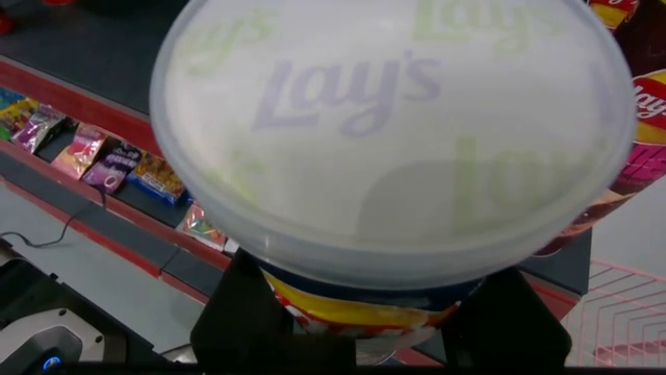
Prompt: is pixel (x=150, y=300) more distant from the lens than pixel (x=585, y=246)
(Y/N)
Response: Y

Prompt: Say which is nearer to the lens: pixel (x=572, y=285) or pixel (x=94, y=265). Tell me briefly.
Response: It's pixel (x=572, y=285).

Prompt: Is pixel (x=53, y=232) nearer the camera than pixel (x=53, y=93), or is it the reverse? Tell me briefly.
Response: Going with pixel (x=53, y=93).

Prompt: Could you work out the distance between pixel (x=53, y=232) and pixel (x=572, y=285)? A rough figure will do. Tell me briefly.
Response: About 1622 mm.

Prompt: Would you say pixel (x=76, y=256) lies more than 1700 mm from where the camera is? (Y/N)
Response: N

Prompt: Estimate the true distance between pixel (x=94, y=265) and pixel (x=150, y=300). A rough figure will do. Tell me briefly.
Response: My estimate is 274 mm.

